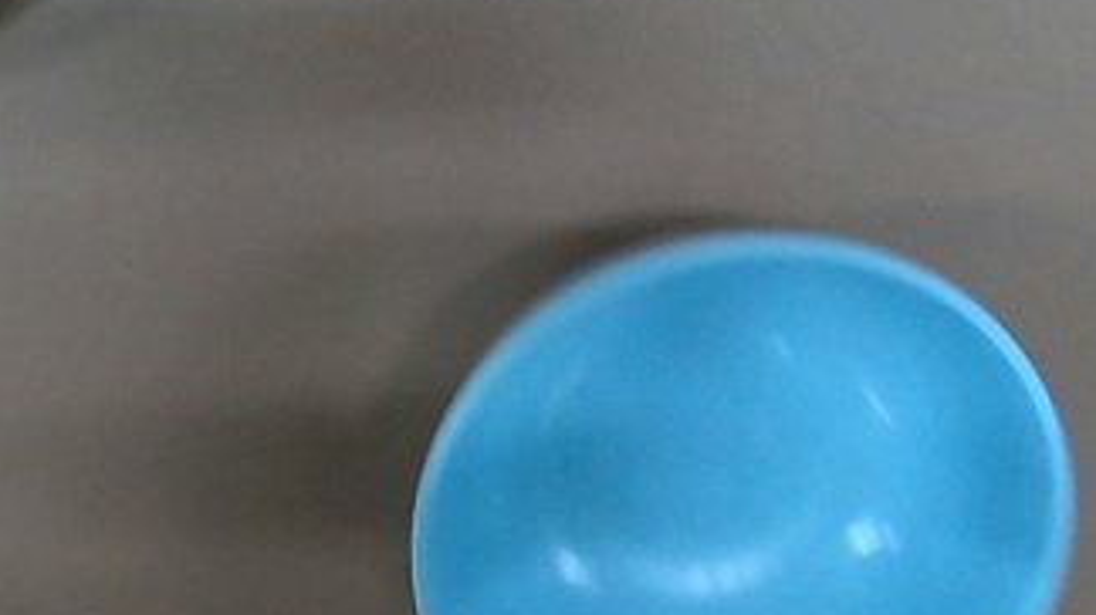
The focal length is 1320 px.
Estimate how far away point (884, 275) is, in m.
0.249
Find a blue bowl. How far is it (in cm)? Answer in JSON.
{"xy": [749, 491], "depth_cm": 30.5}
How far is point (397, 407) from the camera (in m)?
0.310
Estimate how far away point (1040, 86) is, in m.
0.285
